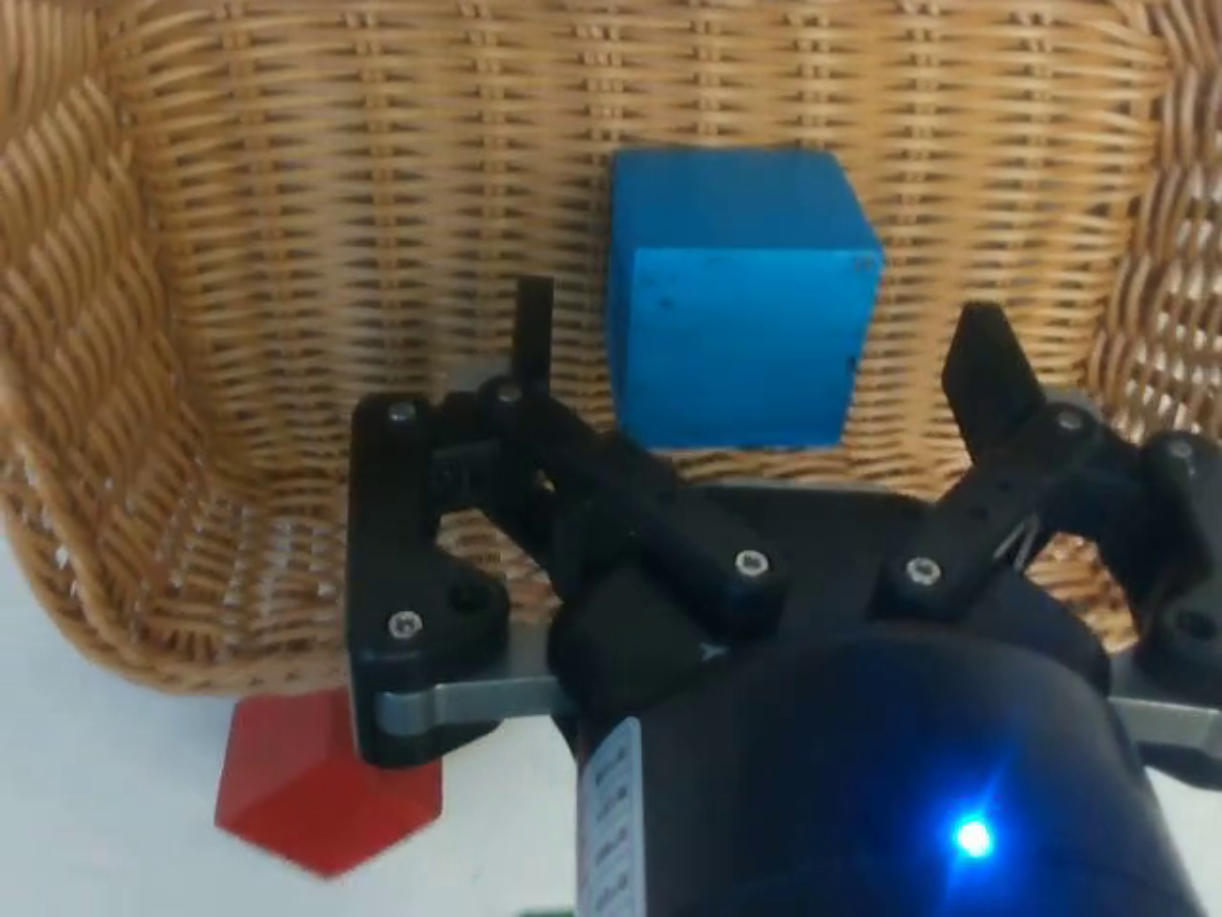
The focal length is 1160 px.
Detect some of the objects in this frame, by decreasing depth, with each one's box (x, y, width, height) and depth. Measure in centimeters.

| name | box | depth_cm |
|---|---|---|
| red block | [216, 690, 227, 187] | 34.7 |
| wicker basket | [0, 0, 1222, 693] | 27.2 |
| blue cube | [605, 149, 279, 300] | 23.7 |

